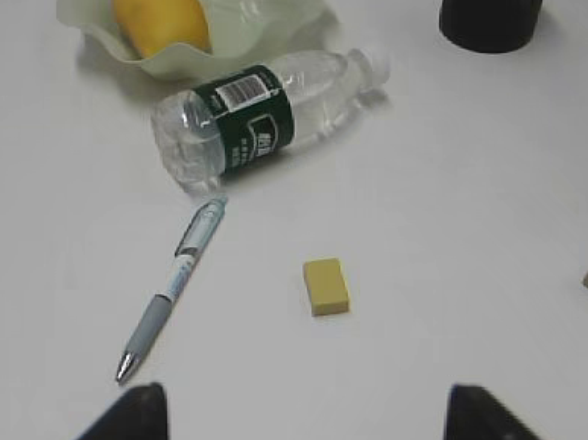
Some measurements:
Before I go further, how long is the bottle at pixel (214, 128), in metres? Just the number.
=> 0.174
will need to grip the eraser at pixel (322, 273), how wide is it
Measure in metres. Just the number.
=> 0.021
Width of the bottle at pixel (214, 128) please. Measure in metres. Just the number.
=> 0.053
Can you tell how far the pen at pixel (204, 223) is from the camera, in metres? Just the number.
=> 0.472
